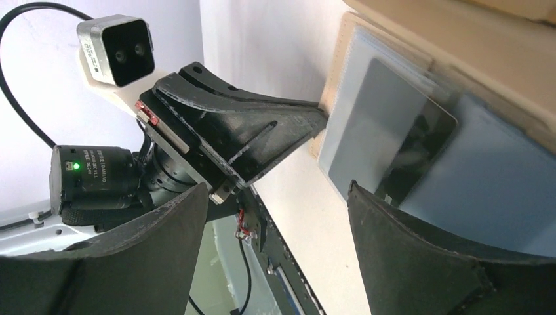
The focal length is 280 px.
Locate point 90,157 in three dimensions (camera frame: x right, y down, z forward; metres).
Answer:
(-0.156, 0.000, 0.230)

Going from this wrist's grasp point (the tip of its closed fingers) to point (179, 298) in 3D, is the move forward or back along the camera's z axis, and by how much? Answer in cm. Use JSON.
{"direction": "back", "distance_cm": 4.3}

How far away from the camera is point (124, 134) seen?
0.641 meters

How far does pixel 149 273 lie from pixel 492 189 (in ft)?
0.390

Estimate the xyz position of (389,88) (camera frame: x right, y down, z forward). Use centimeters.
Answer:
(5.4, -3.4, 14.0)

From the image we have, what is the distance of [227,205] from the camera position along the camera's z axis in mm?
429

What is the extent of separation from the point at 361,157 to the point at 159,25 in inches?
21.10

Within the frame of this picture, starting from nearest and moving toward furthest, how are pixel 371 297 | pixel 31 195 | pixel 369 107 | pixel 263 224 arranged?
pixel 371 297 < pixel 369 107 < pixel 263 224 < pixel 31 195

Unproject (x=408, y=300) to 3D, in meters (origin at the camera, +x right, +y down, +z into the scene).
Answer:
(0.036, 0.040, 0.080)

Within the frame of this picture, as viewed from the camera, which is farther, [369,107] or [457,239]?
[369,107]

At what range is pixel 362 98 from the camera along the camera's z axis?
158 mm

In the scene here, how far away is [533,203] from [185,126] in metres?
0.193

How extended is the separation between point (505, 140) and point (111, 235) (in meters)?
0.130

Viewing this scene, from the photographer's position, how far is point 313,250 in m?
0.267

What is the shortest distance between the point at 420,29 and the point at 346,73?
54mm

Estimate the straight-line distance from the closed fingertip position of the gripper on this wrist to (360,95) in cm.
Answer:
7.1

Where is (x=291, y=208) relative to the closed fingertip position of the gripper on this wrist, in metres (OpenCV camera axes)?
(0.013, 0.036, 0.148)

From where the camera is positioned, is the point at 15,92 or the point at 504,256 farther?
the point at 15,92

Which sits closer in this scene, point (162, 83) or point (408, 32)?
point (408, 32)

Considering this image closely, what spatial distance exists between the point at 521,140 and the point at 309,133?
119 mm

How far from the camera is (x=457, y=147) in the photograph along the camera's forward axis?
0.366ft

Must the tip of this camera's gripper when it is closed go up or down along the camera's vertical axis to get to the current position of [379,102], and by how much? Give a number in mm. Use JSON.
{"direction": "up", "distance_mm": 46}

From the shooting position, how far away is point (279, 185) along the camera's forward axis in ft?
1.031

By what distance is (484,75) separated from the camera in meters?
0.098

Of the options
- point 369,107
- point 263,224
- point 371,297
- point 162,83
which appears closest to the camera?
point 371,297

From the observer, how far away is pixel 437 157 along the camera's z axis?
0.395 feet

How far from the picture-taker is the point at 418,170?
130 mm
